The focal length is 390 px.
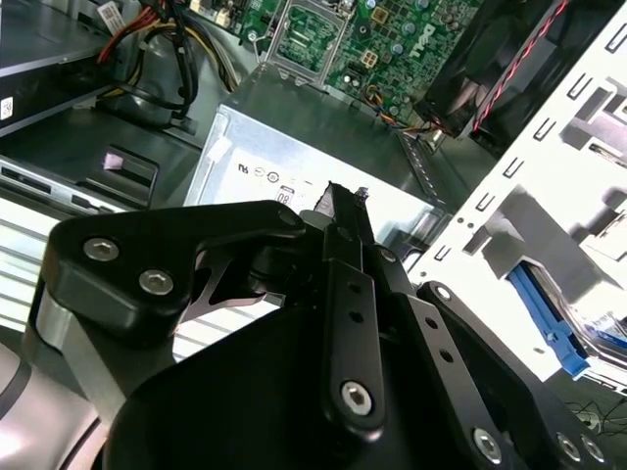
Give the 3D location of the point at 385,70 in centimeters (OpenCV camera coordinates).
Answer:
(5.9, -13.2, 31.3)

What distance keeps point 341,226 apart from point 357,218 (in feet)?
0.047

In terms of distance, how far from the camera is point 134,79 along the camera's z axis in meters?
0.324

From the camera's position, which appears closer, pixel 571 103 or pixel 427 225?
pixel 571 103

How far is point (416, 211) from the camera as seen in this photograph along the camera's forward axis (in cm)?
22.4

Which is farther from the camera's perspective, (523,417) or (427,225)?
(427,225)

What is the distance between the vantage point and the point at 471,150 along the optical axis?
243 mm

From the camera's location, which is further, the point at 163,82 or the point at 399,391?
the point at 163,82

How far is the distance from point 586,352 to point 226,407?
0.322 meters

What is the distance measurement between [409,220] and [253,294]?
0.451 ft

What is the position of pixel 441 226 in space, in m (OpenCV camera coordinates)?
(0.074, -0.004, 0.221)

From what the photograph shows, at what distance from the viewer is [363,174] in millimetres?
214

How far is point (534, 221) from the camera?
355 mm

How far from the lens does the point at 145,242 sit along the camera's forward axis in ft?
0.265

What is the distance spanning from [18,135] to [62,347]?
0.250 metres

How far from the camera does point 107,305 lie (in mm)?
68

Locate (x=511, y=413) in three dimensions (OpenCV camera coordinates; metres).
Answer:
(0.043, 0.039, 0.083)

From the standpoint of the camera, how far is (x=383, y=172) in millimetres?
228

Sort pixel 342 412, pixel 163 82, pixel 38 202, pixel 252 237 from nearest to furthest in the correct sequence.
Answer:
pixel 342 412, pixel 252 237, pixel 38 202, pixel 163 82

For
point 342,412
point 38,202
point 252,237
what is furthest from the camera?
point 38,202

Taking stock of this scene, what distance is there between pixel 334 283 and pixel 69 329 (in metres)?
0.054

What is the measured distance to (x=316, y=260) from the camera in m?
0.107

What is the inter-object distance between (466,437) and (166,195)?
0.255 metres
